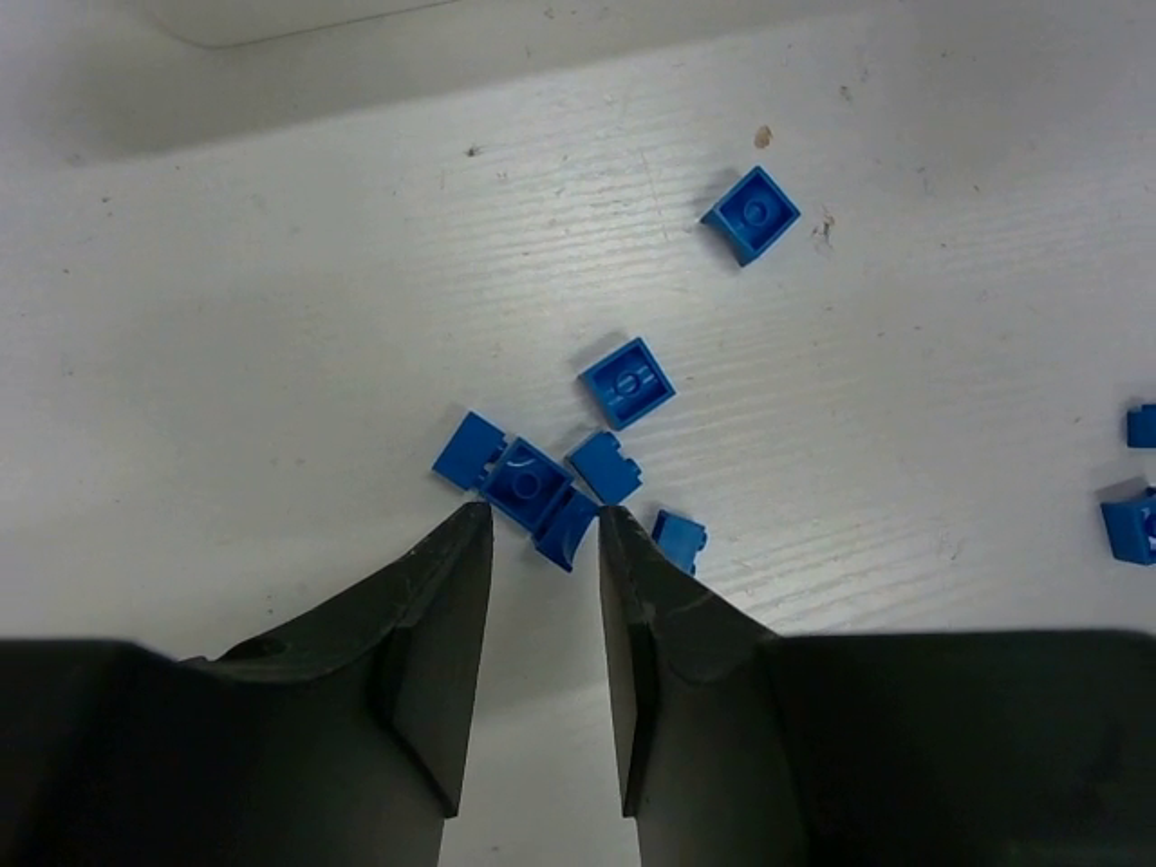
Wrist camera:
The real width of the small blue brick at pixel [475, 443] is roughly 0.010 m.
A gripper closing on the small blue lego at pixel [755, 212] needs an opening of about 0.017 m.
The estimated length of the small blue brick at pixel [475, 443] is 0.016 m.
